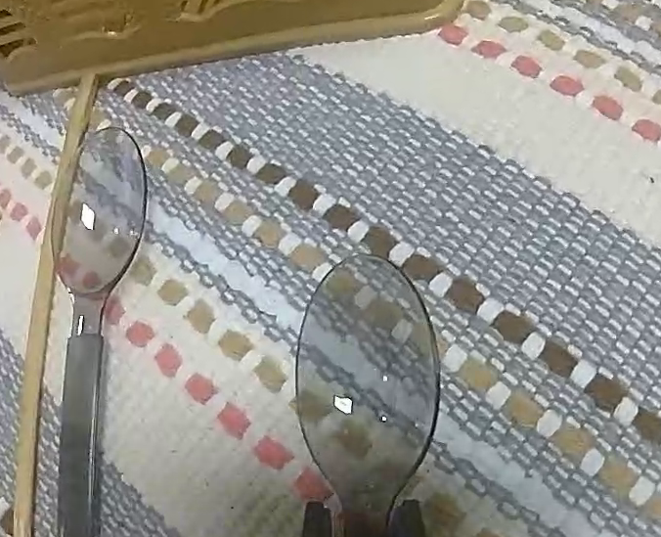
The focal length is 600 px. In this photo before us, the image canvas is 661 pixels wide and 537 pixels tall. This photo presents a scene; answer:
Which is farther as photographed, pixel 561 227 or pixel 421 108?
pixel 421 108

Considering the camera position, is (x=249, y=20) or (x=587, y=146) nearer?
(x=587, y=146)

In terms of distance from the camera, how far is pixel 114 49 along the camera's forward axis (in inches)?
7.73

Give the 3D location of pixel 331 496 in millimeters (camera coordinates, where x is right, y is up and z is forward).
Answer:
(0, -51, 129)

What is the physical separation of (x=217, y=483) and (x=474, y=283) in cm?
7.9

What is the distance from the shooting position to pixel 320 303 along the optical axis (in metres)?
0.149

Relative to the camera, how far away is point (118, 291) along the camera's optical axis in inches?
6.60

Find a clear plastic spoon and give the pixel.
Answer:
(367, 372)

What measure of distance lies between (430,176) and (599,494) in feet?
0.292

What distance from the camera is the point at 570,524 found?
0.371 ft

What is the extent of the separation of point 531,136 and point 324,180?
5.7 centimetres

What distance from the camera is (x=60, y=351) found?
0.546ft

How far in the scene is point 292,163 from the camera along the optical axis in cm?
16.9

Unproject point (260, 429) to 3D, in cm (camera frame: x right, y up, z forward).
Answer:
(-1.7, -3.8, 14.0)

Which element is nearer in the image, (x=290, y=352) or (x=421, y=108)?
(x=290, y=352)

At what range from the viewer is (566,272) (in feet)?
0.447

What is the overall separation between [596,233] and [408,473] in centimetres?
7.4

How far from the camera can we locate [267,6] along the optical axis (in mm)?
176

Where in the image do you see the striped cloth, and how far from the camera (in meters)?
[660,293], 0.128 meters
